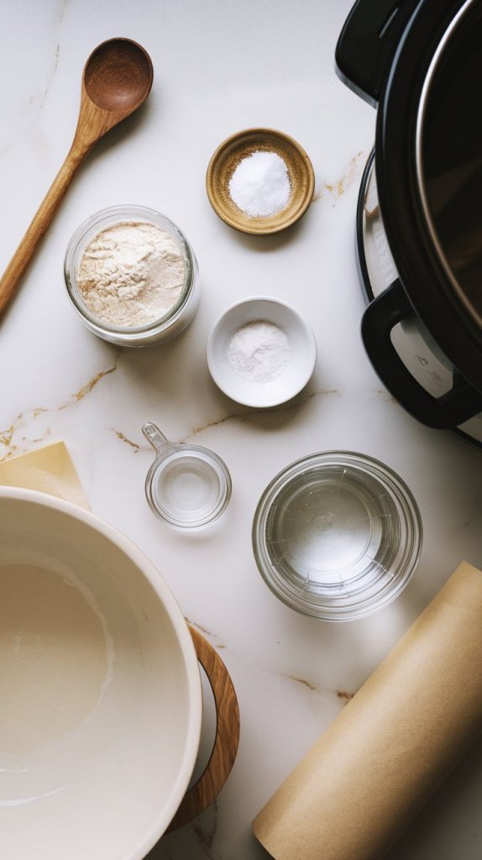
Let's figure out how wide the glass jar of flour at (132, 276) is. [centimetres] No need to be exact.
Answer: 9
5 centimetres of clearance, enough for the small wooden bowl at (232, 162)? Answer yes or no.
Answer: No
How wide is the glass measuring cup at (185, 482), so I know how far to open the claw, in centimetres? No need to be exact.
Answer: 6
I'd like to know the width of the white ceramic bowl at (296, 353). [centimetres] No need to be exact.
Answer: 8
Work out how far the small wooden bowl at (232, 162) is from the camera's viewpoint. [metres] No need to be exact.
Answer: 0.64
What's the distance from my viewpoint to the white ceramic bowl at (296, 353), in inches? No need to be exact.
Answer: 25
